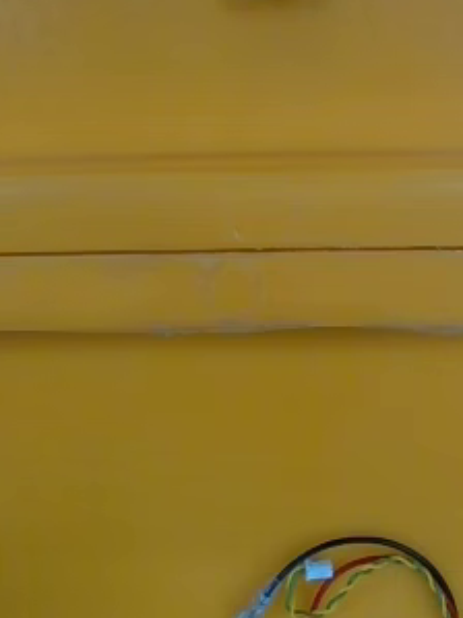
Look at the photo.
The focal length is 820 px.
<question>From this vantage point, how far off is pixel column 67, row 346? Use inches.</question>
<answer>9.3</answer>
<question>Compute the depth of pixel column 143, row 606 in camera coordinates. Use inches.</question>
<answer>9.8</answer>
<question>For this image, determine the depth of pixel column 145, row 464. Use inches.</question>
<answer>9.5</answer>
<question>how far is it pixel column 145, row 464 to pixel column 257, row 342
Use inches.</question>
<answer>2.0</answer>
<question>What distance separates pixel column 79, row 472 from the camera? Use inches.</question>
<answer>9.5</answer>
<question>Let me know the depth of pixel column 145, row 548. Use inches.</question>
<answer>9.7</answer>
